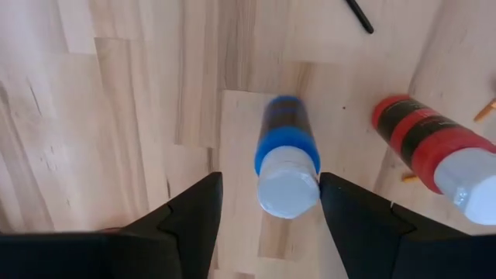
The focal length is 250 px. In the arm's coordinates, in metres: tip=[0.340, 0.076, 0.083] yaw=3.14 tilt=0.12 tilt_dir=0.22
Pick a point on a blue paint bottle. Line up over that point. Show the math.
Blue paint bottle: at (286, 156)
Going straight down, the gripper lands at: (273, 185)
Gap right in the picture ~ 0.006 m
Gap up in the picture ~ 0.012 m
Picture right, in the arm's axes = (cos(yaw), sin(yaw)) = (cos(3.14), sin(3.14)) = (-1.000, 0.002)
Picture up, in the arm's axes = (-sin(yaw), cos(yaw)) = (-0.002, -1.000)
Move = gap right * picture right + gap up * picture up = 0.006 * (-1.000, 0.002) + 0.012 * (-0.002, -1.000) = (-0.006, -0.012) m
Goal = tip + move = (0.340, 0.076) + (-0.006, -0.012) = (0.334, 0.064) m
Distance to move = sqrt((-0.006)**2 + (-0.012)**2) = 0.013 m
Already lined up (within 0.02 m)? 0.013 < 0.02, so yes
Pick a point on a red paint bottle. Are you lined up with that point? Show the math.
Red paint bottle: at (430, 147)
Going straight down, the gripper lands at: (273, 185)
Gap right in the picture ~ 0.078 m
Gap up in the picture ~ 0.009 m
Picture right, in the arm's axes = (cos(yaw), sin(yaw)) = (cos(3.14), sin(3.14)) = (-1.000, 0.002)
Picture up, in the arm's axes = (-sin(yaw), cos(yaw)) = (-0.002, -1.000)
Move = gap right * picture right + gap up * picture up = 0.078 * (-1.000, 0.002) + 0.009 * (-0.002, -1.000) = (-0.078, -0.009) m
Goal = tip + move = (0.340, 0.076) + (-0.078, -0.009) = (0.262, 0.067) m
Distance to move = sqrt((-0.078)**2 + (-0.009)**2) = 0.079 m
Lined up (within 0.02 m)? 0.079 >= 0.02, so no
